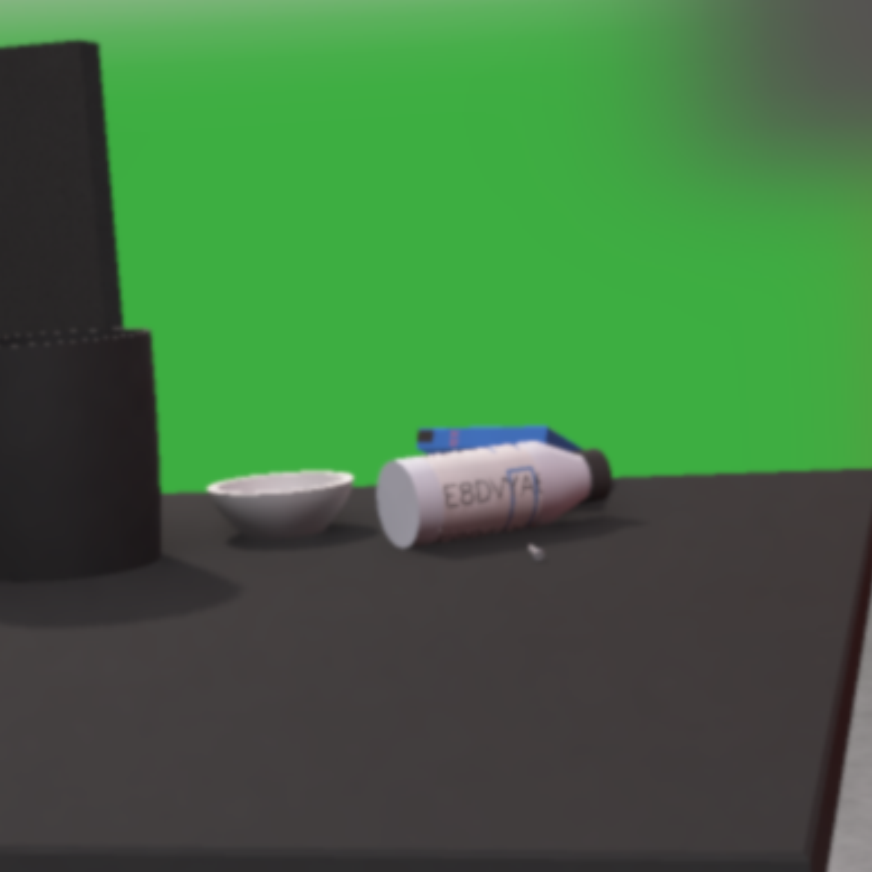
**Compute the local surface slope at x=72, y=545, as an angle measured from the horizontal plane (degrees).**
86

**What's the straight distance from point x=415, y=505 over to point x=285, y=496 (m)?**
0.09

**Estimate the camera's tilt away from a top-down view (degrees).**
84

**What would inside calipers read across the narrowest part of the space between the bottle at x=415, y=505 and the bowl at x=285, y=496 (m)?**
0.04

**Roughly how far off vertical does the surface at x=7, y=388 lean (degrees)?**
1

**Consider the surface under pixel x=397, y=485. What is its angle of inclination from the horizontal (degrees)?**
90

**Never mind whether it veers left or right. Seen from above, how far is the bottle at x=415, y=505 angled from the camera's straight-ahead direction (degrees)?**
61

